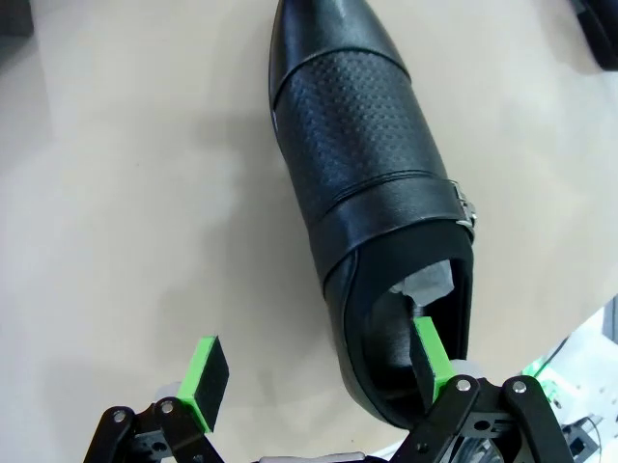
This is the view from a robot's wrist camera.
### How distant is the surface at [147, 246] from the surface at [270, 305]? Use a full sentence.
The straight-line distance between the surface at [270, 305] and the surface at [147, 246] is 0.088m.

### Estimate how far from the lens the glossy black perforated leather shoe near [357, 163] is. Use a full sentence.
The range from the camera to the glossy black perforated leather shoe near [357, 163] is 0.150m.

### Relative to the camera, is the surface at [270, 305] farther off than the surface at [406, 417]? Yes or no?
Yes

